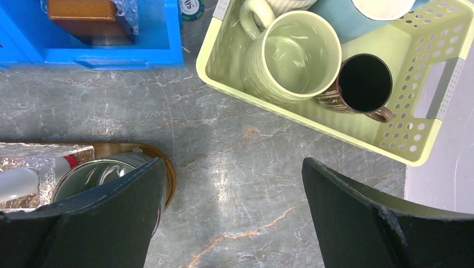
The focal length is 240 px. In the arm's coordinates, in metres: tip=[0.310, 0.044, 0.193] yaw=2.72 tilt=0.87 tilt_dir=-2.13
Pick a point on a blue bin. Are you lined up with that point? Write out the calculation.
Blue bin: pixel (37, 44)
Going straight down, the gripper lands at: (213, 143)
Offset right in the picture ~ -0.174 m
Offset up in the picture ~ 0.102 m
Picture right, in the arm's axes = (cos(yaw), sin(yaw)) = (cos(2.72), sin(2.72)) = (-0.912, 0.409)
Picture up, in the arm's axes = (-sin(yaw), cos(yaw)) = (-0.409, -0.912)
Move = offset right * picture right + offset up * picture up = -0.174 * (-0.912, 0.409) + 0.102 * (-0.409, -0.912) = (0.117, -0.164) m
Goal = tip + move = (0.310, 0.044) + (0.117, -0.164) = (0.427, -0.120) m
Length of the move = sqrt(0.117**2 + (-0.164)**2) = 0.201 m
Lined up (within 0.02 m)? 0.201 >= 0.02, so no
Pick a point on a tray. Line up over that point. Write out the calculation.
Tray: pixel (422, 44)
Going straight down, the gripper lands at: (213, 143)
Offset right in the picture ~ 0.299 m
Offset up in the picture ~ 0.141 m
Picture right, in the arm's axes = (cos(yaw), sin(yaw)) = (cos(2.72), sin(2.72)) = (-0.912, 0.409)
Picture up, in the arm's axes = (-sin(yaw), cos(yaw)) = (-0.409, -0.912)
Move = offset right * picture right + offset up * picture up = 0.299 * (-0.912, 0.409) + 0.141 * (-0.409, -0.912) = (-0.330, -0.006) m
Goal = tip + move = (0.310, 0.044) + (-0.330, -0.006) = (-0.020, 0.038) m
Length of the move = sqrt((-0.330)**2 + (-0.006)**2) = 0.330 m
Lined up already (within 0.02 m)? 0.330 >= 0.02, so no
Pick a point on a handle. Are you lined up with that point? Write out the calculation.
Handle: pixel (382, 115)
Going straight down, the gripper lands at: (213, 143)
Offset right in the picture ~ 0.198 m
Offset up in the picture ~ 0.035 m
Picture right, in the arm's axes = (cos(yaw), sin(yaw)) = (cos(2.72), sin(2.72)) = (-0.912, 0.409)
Picture up, in the arm's axes = (-sin(yaw), cos(yaw)) = (-0.409, -0.912)
Move = offset right * picture right + offset up * picture up = 0.198 * (-0.912, 0.409) + 0.035 * (-0.409, -0.912) = (-0.195, 0.049) m
Goal = tip + move = (0.310, 0.044) + (-0.195, 0.049) = (0.115, 0.093) m
Length of the move = sqrt((-0.195)**2 + 0.049**2) = 0.201 m
Lined up (within 0.02 m)? 0.201 >= 0.02, so no
